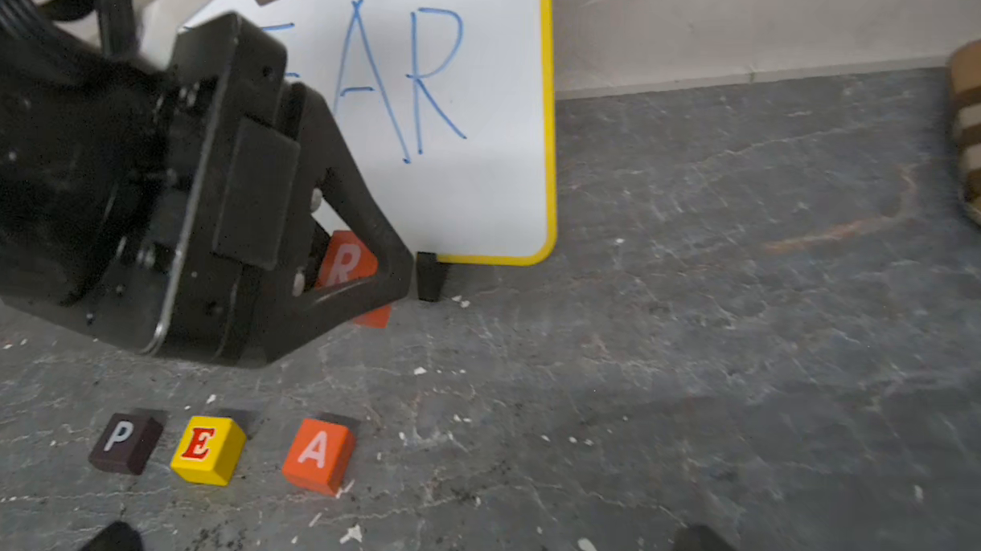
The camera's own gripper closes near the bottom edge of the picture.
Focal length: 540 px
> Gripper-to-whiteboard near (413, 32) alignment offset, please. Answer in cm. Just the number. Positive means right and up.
(-0.4, +4.9)
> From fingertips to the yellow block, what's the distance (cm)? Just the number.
24.2
